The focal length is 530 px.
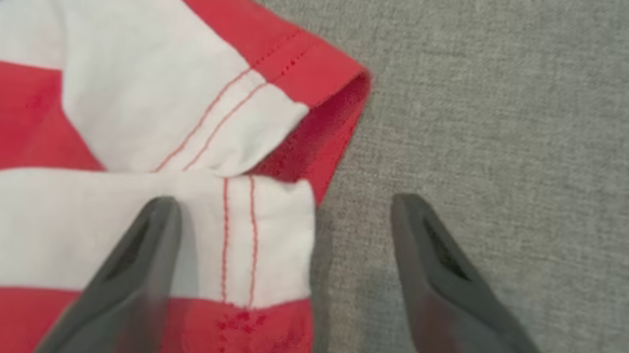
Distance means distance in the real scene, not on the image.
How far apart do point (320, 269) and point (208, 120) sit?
45 millimetres

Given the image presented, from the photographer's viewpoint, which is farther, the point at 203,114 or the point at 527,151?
the point at 527,151

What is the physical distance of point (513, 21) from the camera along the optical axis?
0.15 meters

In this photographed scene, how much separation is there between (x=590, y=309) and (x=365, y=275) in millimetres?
49

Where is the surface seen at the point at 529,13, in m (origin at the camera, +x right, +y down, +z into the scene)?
(0.058, -0.044, 0.149)

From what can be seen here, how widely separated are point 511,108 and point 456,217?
32 mm

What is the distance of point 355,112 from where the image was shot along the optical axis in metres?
0.14

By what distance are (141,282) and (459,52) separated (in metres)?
0.10

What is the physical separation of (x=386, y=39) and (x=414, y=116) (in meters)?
0.03

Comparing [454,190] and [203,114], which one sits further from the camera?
[454,190]

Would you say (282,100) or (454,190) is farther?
(454,190)

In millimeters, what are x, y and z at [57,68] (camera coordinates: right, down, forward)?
(-60, -26, 121)

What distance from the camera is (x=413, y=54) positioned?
0.484 feet

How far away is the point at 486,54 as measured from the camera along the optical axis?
14.5cm

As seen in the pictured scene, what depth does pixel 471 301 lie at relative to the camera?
84 mm

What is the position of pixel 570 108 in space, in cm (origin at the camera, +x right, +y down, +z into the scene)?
(6.4, -1.7, 13.9)

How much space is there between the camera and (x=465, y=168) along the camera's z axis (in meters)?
0.14

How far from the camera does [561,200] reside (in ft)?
0.43

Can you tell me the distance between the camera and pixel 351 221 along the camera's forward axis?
0.440ft

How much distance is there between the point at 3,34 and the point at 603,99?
0.15m

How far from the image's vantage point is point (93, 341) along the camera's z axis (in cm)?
7.2
